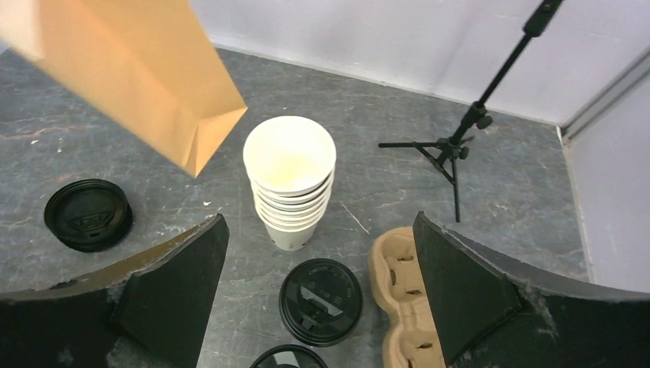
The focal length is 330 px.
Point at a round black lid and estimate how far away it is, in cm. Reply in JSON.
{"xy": [89, 215], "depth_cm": 44.1}
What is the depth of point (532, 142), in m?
0.64
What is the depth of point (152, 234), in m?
0.48
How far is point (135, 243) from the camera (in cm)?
47.3
